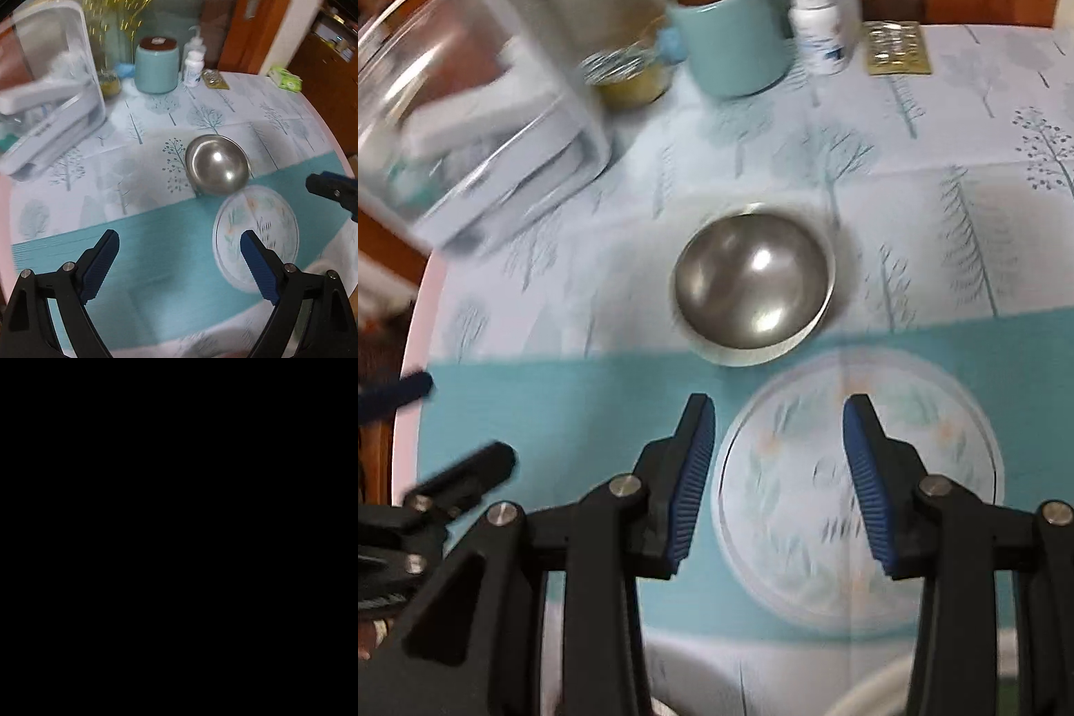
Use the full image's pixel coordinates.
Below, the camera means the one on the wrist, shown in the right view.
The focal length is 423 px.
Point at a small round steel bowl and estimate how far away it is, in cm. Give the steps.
Position in the image: (754, 286)
Edge pixels: (669, 287), (834, 287)
Apparent size = 834 - 669 = 165 px
True size ≈ 11.3 cm
Depth = focal length × true size / apparent size = 423 × 11.3 / 165 = 29.0 cm
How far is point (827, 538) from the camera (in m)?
0.251
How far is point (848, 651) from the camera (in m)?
0.212
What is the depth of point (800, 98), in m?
0.414
